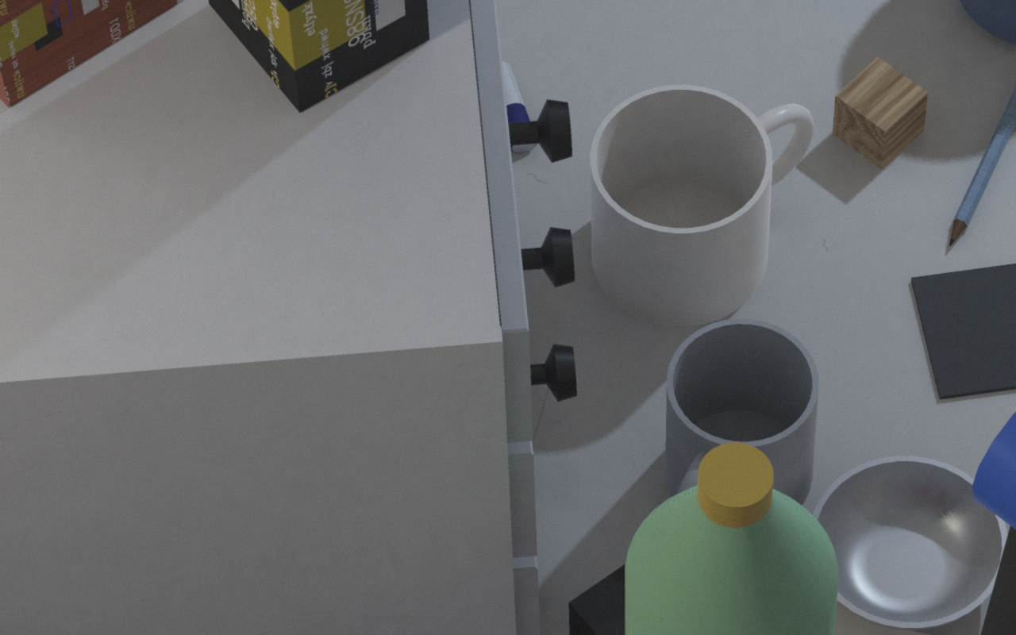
**Question:** Report the point-to-point distance between the block at pixel (879,113) and the mug at pixel (742,402).
A: 0.09 meters B: 0.63 meters C: 0.17 meters D: 0.33 meters
**Answer:** C

**Question:** What is the depth value of the block at pixel (879,113)?
A: 3.00 meters B: 2.09 meters
**Answer:** B

**Question:** Camera distance of the point at (626,5)?
A: 2.17 meters B: 1.21 meters
**Answer:** A

**Question:** Estimate the real-world distance between the bowl at pixel (910,542) and the point at (24,459).
A: 0.23 meters B: 0.47 meters
**Answer:** B

**Question:** How far away does the mug at pixel (742,402) sit from the point where this was shot?
A: 2.02 meters B: 1.39 meters C: 2.93 meters
**Answer:** A

**Question:** Compute the norm of the vector from the point at (967,167) to the point at (797,345).
A: 0.30 meters B: 0.14 meters C: 0.45 meters D: 0.20 meters
**Answer:** D

**Question:** Depth to the point at (567,444), please.
A: 6.71 meters B: 4.50 meters C: 3.02 meters D: 2.02 meters
**Answer:** D

